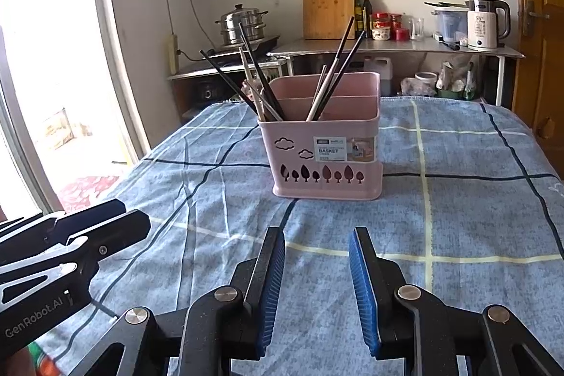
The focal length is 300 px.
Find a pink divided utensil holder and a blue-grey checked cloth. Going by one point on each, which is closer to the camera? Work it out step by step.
Pink divided utensil holder: pixel (325, 159), depth ≈ 36.6 cm
Blue-grey checked cloth: pixel (476, 218), depth ≈ 31.0 cm
Compare the depths: 31.0 < 36.6
Answer: blue-grey checked cloth
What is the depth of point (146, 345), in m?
0.057
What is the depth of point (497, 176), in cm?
37.5
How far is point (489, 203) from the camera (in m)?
0.328
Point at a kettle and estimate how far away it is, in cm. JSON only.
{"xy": [484, 34], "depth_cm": 105.5}
